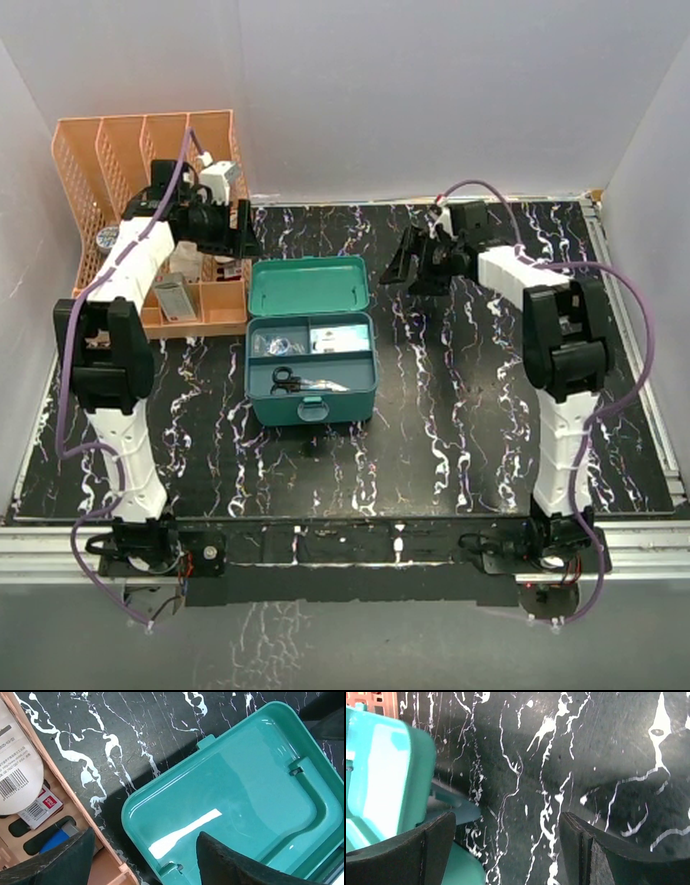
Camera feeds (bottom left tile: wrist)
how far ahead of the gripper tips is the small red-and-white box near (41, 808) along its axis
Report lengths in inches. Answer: 2.5
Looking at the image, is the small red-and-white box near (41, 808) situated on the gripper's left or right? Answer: left
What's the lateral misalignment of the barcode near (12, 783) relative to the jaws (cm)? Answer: 11.3 left
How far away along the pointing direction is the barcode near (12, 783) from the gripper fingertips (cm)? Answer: 6.1
